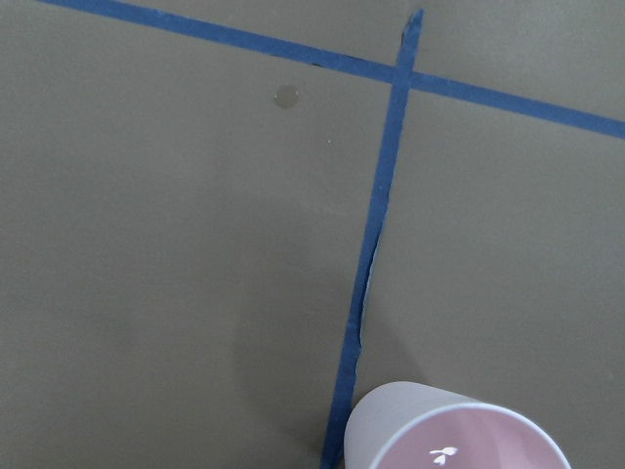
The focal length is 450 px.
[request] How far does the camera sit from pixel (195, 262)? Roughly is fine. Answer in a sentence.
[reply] Pixel (195, 262) lies at roughly 9 inches from the camera.
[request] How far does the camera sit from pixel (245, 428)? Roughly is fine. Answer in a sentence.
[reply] Pixel (245, 428) lies at roughly 9 inches from the camera.
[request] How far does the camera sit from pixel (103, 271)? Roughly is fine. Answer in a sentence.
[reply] Pixel (103, 271) lies at roughly 9 inches from the camera.
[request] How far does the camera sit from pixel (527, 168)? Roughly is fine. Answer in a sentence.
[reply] Pixel (527, 168) lies at roughly 10 inches from the camera.
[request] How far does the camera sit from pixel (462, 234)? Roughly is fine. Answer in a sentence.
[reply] Pixel (462, 234) lies at roughly 10 inches from the camera.
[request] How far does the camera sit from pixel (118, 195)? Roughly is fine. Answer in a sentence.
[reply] Pixel (118, 195) lies at roughly 9 inches from the camera.
